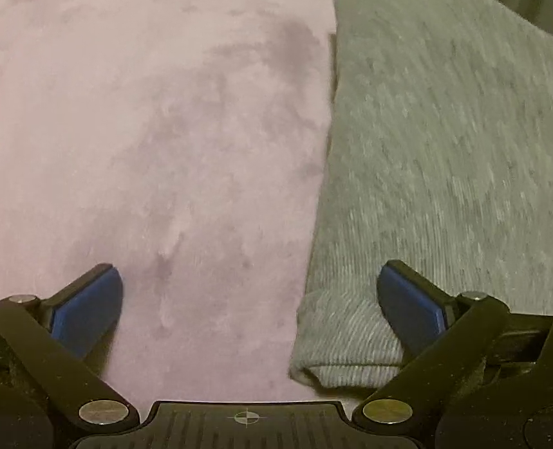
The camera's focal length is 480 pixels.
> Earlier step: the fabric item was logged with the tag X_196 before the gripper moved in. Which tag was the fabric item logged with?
X_196
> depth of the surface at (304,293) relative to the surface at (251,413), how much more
The surface at (304,293) is 95 mm farther back.
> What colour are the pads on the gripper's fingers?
The pads on the gripper's fingers are blue.
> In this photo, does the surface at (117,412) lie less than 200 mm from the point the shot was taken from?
yes
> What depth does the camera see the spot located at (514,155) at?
185 mm from the camera.
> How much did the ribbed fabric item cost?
I can't tell its price from the photo.
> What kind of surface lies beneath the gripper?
A soft, plush fabric
